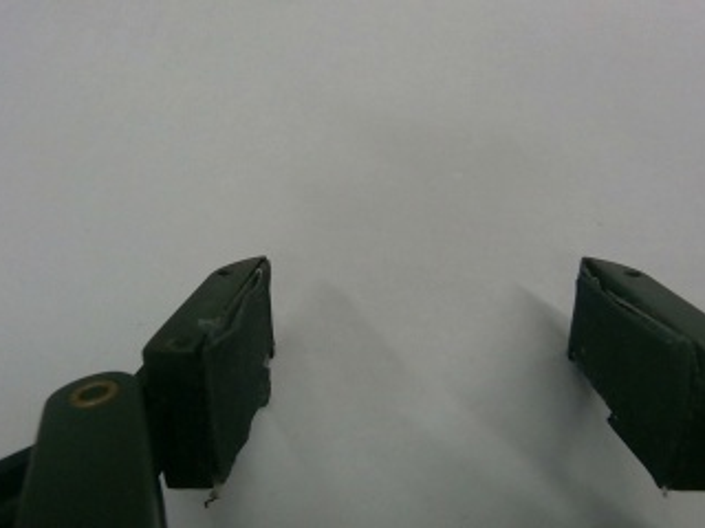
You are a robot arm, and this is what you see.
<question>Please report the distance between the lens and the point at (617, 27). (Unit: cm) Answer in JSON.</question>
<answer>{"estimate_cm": 16}</answer>
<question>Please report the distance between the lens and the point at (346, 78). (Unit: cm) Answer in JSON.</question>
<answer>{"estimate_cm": 15}</answer>
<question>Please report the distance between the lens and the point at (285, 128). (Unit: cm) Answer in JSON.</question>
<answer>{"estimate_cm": 14}</answer>
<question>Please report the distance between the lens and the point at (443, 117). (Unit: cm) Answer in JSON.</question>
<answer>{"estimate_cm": 14}</answer>
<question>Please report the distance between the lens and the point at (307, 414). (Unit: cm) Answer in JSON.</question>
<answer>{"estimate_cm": 10}</answer>
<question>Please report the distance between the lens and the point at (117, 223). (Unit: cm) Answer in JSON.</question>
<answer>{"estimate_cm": 13}</answer>
